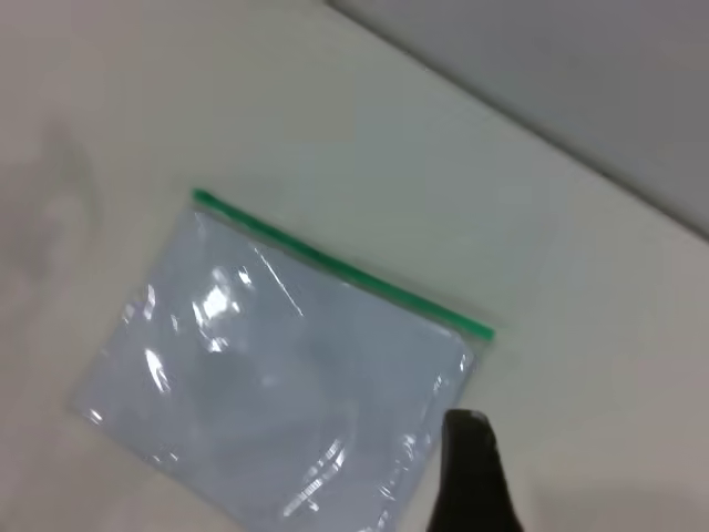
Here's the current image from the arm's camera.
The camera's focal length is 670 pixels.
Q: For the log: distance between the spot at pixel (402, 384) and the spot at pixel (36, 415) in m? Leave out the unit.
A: 0.339
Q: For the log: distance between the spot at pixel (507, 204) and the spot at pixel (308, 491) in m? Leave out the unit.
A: 0.292
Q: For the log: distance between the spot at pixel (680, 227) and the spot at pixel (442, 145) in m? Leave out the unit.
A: 0.208
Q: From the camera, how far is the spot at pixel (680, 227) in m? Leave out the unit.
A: 0.546
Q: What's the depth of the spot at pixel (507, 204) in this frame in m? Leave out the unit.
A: 0.580
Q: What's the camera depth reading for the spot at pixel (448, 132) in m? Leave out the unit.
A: 0.612
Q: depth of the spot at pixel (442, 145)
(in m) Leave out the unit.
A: 0.609
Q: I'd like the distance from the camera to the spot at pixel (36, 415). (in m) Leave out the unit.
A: 0.621
